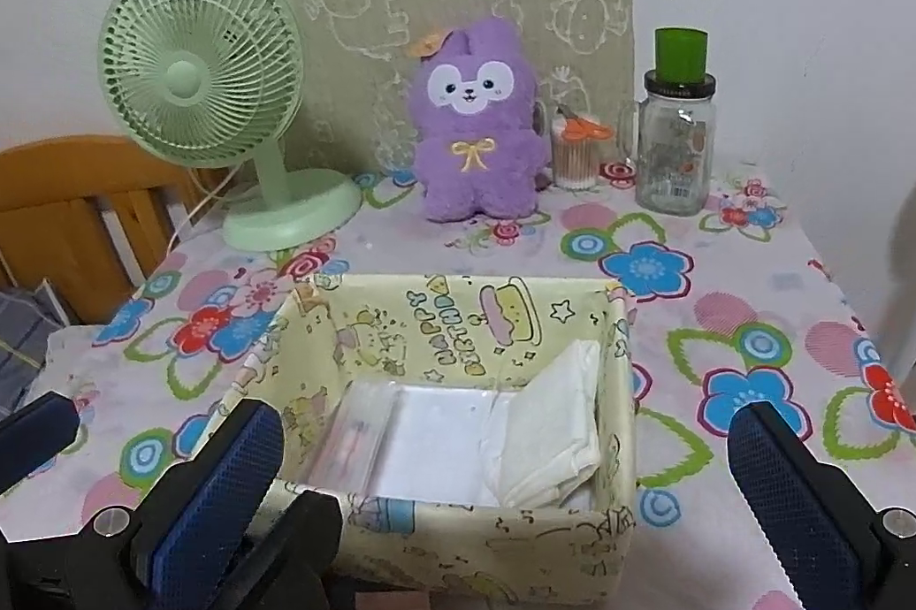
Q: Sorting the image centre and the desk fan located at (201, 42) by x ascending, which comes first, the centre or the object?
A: the object
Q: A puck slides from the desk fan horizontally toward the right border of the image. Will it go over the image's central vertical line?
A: yes
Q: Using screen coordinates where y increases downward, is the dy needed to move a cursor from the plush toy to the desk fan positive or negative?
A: negative
